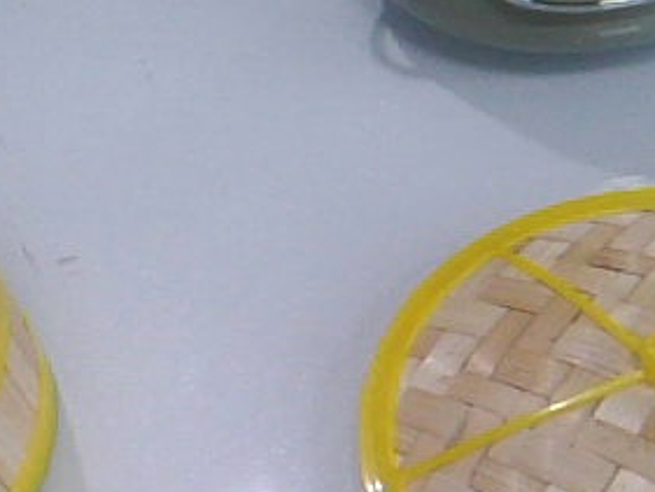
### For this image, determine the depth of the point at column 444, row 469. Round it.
40 centimeters

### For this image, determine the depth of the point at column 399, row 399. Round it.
43 centimeters

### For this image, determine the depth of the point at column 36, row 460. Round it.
45 centimeters

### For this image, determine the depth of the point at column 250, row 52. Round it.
63 centimeters

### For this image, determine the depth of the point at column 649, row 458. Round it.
38 centimeters

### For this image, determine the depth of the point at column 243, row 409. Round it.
47 centimeters

